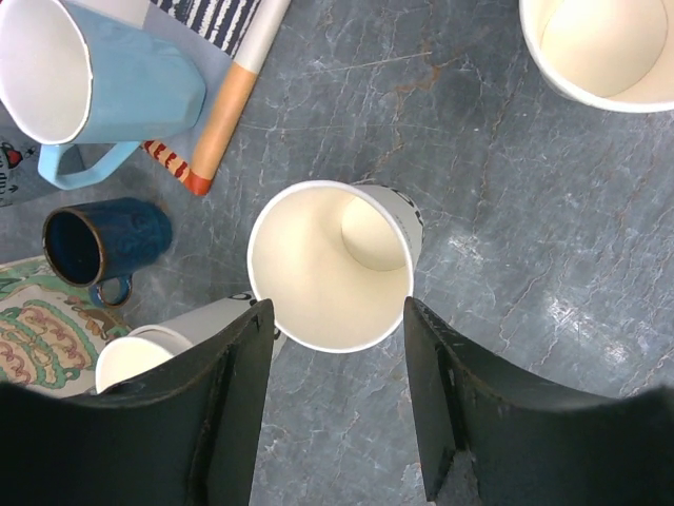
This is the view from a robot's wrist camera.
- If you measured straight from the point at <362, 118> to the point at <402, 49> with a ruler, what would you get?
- Approx. 51 millimeters.
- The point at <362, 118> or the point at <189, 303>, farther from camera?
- The point at <189, 303>.
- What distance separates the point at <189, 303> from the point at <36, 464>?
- Approx. 372 millimeters.
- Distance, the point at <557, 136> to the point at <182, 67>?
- Approx. 257 millimeters.
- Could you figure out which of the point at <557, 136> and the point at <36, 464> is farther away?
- The point at <557, 136>.
